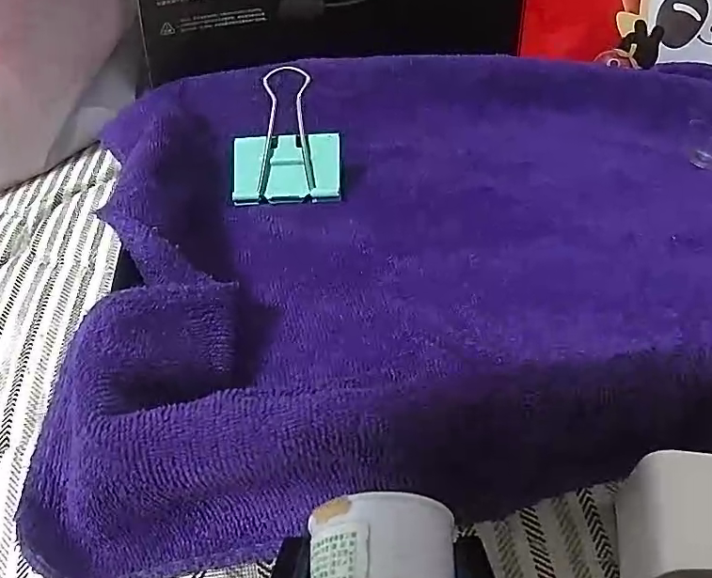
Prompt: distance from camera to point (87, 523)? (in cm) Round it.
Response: About 11 cm.

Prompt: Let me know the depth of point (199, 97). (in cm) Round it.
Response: 25 cm from the camera.

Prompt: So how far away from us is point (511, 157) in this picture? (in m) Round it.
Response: It's 0.25 m away.

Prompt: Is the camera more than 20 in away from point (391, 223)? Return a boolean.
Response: false

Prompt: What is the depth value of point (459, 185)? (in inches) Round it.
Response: 9 in.

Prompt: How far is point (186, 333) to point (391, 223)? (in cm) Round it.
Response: That's roughly 10 cm.

